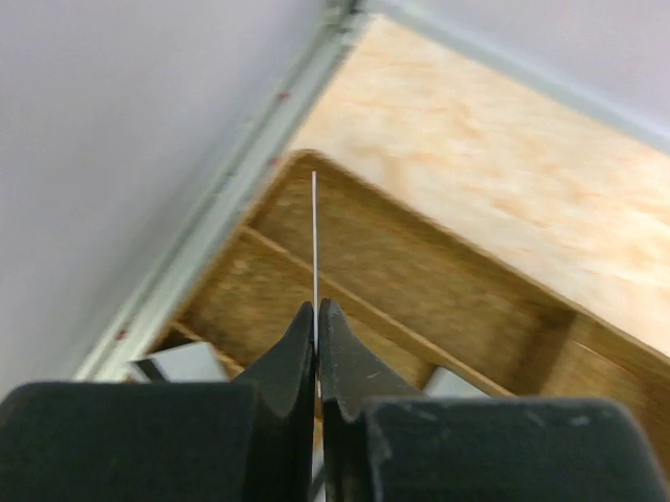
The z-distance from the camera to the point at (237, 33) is 325 mm.
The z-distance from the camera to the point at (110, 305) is 374 mm.
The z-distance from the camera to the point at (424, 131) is 438 mm.
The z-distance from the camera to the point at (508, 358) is 378 mm.
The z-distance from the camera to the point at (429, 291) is 389 mm.
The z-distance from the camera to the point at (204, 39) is 292 mm.
